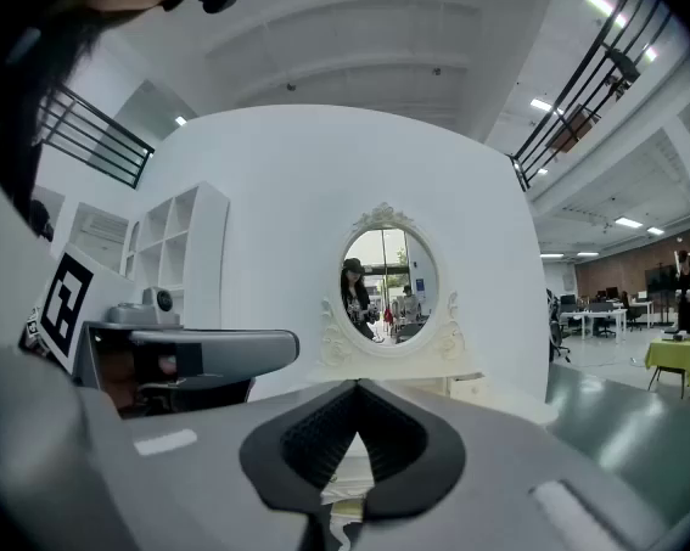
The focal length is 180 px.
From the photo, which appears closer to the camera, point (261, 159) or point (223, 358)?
point (223, 358)

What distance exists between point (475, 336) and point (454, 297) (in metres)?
0.212

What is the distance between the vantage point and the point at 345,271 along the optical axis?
879mm

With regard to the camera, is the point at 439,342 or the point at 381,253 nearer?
the point at 439,342

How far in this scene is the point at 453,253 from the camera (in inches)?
30.89

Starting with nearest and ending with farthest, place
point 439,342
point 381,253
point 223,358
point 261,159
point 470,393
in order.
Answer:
1. point 223,358
2. point 470,393
3. point 439,342
4. point 381,253
5. point 261,159

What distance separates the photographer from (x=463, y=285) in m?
0.750

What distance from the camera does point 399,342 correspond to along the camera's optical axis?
2.543 ft

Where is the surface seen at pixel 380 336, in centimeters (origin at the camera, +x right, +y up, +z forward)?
(16.0, -27.7, 79.8)

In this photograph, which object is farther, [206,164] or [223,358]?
[206,164]

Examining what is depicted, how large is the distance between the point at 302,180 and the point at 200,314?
942mm

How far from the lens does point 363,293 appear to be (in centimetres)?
85.1

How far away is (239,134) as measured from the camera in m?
1.296

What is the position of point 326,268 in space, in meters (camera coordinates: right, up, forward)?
(-0.088, 0.035, 0.882)

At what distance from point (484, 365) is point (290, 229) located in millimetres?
1199

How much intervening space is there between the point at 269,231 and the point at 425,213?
833mm

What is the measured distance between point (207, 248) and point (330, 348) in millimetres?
902

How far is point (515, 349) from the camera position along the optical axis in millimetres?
651

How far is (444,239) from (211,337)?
0.927 meters

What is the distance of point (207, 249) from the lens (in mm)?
952

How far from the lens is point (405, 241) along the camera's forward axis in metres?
0.853

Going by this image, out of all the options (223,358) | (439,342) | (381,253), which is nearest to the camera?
(223,358)

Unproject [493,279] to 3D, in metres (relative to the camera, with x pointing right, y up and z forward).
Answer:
(0.715, -0.007, 0.734)
